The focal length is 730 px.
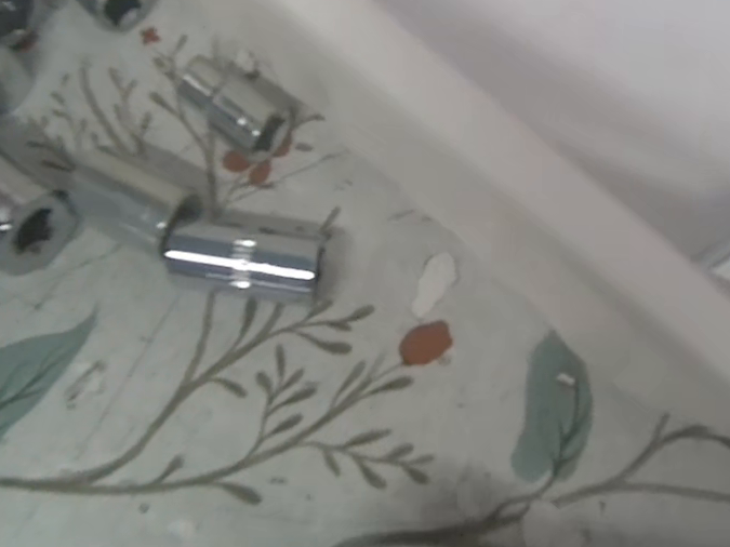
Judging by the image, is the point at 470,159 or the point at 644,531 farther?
the point at 644,531

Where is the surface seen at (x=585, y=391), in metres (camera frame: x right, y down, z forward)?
(0.038, 0.019, 0.125)

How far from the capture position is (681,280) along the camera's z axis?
0.060 m

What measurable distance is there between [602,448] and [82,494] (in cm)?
8.8

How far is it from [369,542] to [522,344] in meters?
0.041

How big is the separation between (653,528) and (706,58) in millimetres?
82

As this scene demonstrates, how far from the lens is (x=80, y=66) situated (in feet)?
0.480

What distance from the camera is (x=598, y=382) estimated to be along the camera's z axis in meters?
0.126

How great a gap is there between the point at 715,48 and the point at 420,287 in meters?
0.073

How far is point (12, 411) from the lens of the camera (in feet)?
0.423

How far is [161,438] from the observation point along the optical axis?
4.98 inches

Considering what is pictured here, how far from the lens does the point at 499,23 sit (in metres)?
0.142

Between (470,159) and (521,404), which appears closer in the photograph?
(470,159)

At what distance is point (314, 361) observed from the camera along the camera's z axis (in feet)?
0.423

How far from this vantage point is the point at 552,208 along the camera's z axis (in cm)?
6.3

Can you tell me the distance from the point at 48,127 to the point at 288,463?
0.254 ft

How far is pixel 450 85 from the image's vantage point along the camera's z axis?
2.59 inches

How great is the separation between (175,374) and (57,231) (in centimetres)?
3.3

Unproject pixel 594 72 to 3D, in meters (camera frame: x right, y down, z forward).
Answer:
(0.045, -0.037, 0.139)

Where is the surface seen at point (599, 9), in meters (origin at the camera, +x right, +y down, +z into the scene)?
(0.047, -0.049, 0.142)
